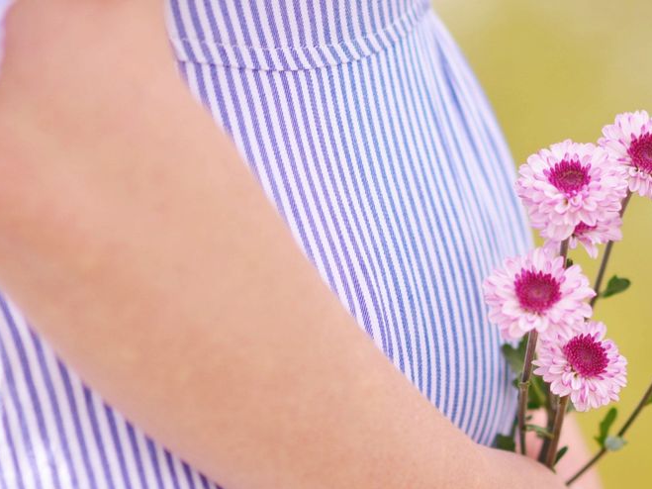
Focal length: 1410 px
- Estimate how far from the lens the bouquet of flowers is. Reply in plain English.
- Somewhere near 56.7 cm.
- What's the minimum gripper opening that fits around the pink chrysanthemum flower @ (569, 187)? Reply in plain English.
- Approximately 4.3 cm.
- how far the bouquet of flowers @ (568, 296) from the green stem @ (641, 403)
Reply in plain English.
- Straight line: 12.4 cm.
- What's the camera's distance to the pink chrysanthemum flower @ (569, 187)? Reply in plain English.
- It's 57.6 cm away.
